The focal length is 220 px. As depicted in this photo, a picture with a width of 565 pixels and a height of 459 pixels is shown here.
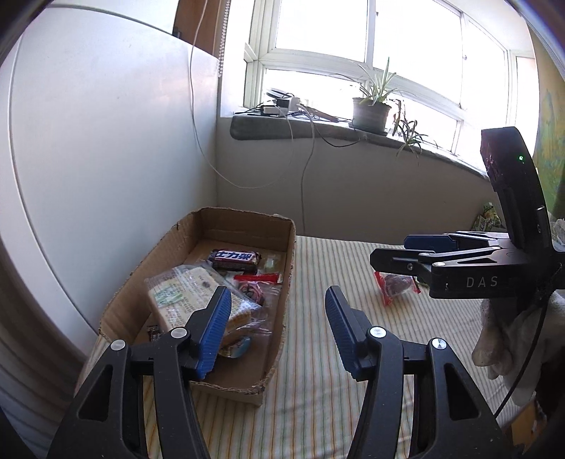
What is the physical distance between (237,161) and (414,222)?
0.720m

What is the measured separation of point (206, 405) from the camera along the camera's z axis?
15.1 cm

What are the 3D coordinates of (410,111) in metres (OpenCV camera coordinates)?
(0.948, -0.884, 1.169)

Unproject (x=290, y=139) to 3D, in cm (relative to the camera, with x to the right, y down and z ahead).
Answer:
(3.6, -29.4, 63.2)

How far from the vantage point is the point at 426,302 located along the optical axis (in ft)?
0.931

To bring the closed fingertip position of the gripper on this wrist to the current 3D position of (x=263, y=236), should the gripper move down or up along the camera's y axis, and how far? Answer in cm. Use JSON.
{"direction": "up", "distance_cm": 3.2}

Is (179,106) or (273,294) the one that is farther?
(179,106)

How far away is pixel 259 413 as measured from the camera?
15.2cm

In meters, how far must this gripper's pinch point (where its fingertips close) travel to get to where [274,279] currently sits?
0.140

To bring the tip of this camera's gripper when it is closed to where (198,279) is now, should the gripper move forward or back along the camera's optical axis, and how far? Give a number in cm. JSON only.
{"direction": "forward", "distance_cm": 9.4}

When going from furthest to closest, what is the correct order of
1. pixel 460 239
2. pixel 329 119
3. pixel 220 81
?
pixel 329 119, pixel 220 81, pixel 460 239

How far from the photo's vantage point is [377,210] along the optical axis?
0.739 meters

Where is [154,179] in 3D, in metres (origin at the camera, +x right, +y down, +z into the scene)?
(-0.224, -0.100, 0.339)

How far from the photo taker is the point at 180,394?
1.81 inches

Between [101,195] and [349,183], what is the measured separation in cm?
68.4

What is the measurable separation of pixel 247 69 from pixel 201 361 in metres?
1.445

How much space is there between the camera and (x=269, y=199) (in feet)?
2.416

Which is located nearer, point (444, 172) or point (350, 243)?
point (350, 243)

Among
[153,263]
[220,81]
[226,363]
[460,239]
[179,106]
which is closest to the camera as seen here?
[460,239]

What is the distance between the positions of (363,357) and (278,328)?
144mm

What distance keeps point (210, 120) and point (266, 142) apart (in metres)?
0.189

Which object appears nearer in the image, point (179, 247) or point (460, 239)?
point (460, 239)

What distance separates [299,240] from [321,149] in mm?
383

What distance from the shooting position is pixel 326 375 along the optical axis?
190mm

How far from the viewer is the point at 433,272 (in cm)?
9.2

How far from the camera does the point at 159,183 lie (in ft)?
1.176

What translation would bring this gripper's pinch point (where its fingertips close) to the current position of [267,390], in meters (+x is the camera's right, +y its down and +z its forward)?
(-0.010, 0.119, 0.043)
